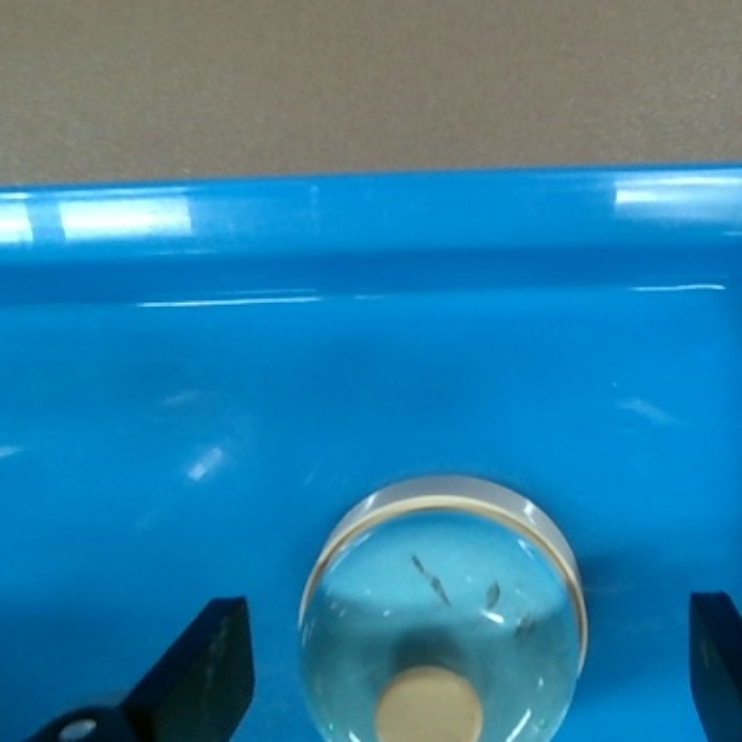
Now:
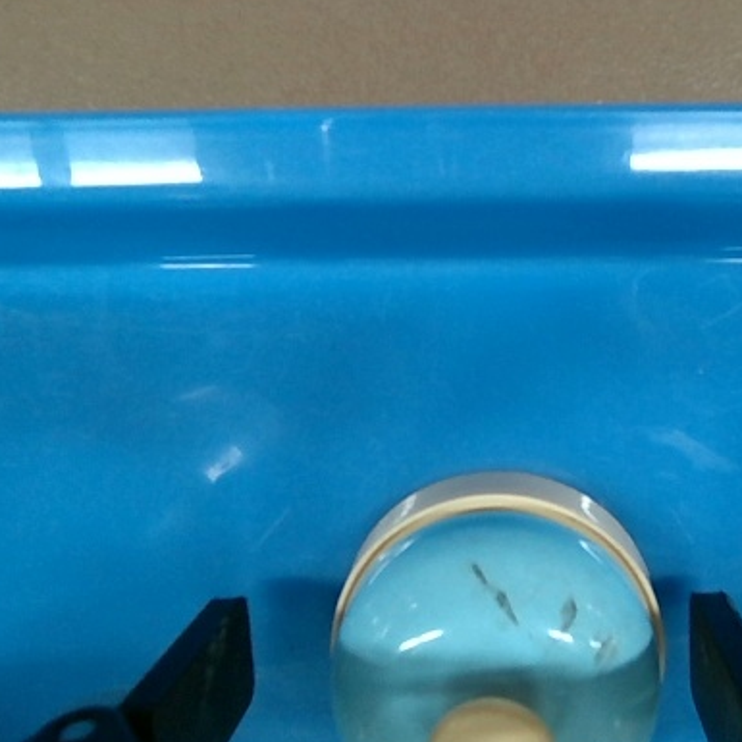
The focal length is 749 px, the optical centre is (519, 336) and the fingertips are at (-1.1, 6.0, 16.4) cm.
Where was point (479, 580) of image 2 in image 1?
[418, 569]
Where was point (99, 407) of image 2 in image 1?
[91, 424]
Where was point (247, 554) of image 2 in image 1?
[229, 544]
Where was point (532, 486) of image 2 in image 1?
[470, 486]
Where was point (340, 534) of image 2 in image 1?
[309, 529]
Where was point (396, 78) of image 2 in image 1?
[342, 135]
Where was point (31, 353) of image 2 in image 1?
[29, 380]
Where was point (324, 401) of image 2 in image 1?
[292, 416]
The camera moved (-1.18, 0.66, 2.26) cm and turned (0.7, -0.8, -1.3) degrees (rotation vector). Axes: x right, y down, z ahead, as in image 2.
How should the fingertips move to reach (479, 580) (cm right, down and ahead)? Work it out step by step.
Same point in image 1: (418, 569)
Lens distortion: small
Corrected for the turn = (418, 569) rotated by (-0.7, 0.8, 1.3) degrees = (423, 576)
Shift in x = 423 − 479 = -56 px
Pixels from centre = 423 − 519 = -96 px
Depth = (focal length × move right − pixels from centre × move ahead) ÷ shift = (749 × (-1.18) − (-96) × 2.26) ÷ (-56) = (-883.82 − (-216.96)) ÷ (-56) = -666.86 ÷ (-56) = 11.9 cm
Right of the camera = (x − centre x) × depth ÷ focal length = (479 − 519) × 11.9 ÷ 749 = -0.6 cm
Down from the camera = (y − centre y) × depth ÷ focal length = (580 − 336) × 11.9 ÷ 749 = 3.9 cm
Offset = (right, down, depth) − fingertips = (-0.6, 3.9, 11.9) − (-1.1, 6.0, 16.4) = (0.5, -2.1, -4.5) cm
Between the fingers? no
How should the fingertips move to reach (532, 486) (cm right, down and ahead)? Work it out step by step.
Same point in image 1: (470, 486)
Lens distortion: small
Corrected for the turn = (470, 486) rotated by (-0.7, 0.8, 1.3) degrees = (477, 494)
Shift in x = 477 − 532 = -55 px
Pixels from centre = 477 − 519 = -42 px
Depth = (focal length × move right − pixels from centre × move ahead) ÷ shift = (749 × (-1.18) − (-42) × 2.26) ÷ (-55) = (-883.82 − (-94.92)) ÷ (-55) = -788.9 ÷ (-55) = 14.3 cm
Right of the camera = (x − centre x) × depth ÷ focal length = (532 − 519) × 14.3 ÷ 749 = 0.2 cm
Down from the camera = (y − centre y) × depth ÷ focal length = (486 − 336) × 14.3 ÷ 749 = 2.9 cm
Offset = (right, down, depth) − fingertips = (0.2, 2.9, 14.3) − (-1.1, 6.0, 16.4) = (1.3, -3.1, -2.1) cm
Between the fingers? no
